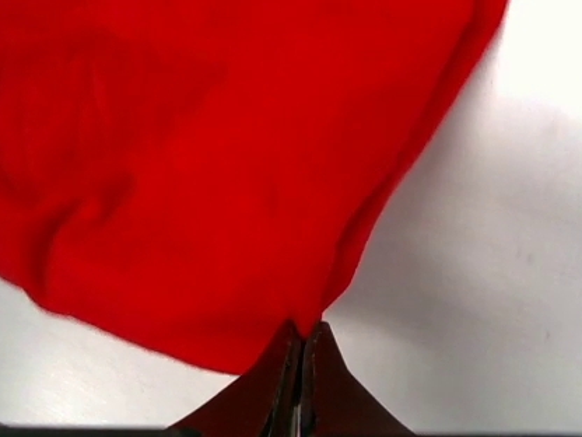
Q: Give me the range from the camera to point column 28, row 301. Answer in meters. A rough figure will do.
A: approximately 0.34m
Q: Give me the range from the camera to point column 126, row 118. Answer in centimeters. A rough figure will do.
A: approximately 27cm
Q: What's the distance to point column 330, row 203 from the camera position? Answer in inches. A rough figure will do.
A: approximately 9in
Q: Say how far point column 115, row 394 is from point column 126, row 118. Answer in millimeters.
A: approximately 171mm
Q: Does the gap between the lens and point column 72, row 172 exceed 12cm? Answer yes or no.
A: yes
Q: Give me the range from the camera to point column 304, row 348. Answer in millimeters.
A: approximately 119mm
